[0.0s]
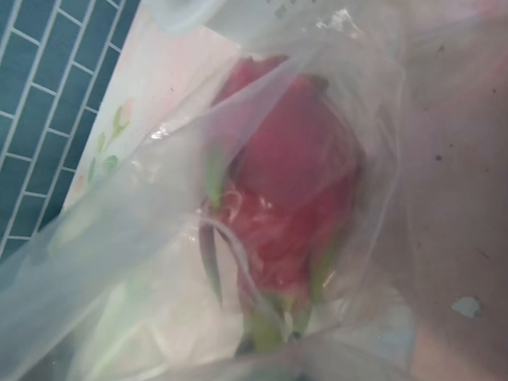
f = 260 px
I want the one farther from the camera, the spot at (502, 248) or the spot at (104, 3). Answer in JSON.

{"estimate": "spot at (104, 3)"}

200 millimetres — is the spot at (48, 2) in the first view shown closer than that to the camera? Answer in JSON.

{"estimate": false}

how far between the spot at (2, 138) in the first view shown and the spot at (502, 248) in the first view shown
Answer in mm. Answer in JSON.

{"estimate_mm": 658}

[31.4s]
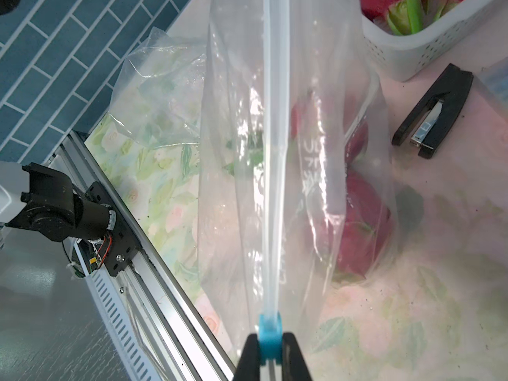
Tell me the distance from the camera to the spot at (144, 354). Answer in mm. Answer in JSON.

{"estimate_mm": 383}

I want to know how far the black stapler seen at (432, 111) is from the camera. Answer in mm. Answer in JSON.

{"estimate_mm": 295}

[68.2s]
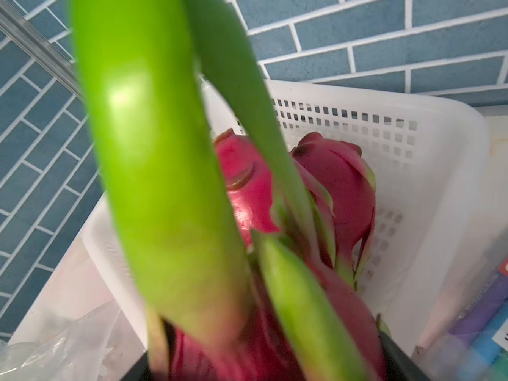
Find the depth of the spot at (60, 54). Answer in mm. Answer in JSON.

{"estimate_mm": 530}

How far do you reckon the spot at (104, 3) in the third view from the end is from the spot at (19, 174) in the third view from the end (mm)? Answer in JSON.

{"estimate_mm": 332}

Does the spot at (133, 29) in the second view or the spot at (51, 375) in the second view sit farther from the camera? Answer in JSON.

{"estimate": "spot at (133, 29) in the second view"}

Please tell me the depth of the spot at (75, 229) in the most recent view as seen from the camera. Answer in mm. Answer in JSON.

{"estimate_mm": 575}

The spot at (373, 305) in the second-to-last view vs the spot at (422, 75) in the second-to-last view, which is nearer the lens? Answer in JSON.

{"estimate": "spot at (373, 305) in the second-to-last view"}

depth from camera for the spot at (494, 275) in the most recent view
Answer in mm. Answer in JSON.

{"estimate_mm": 198}

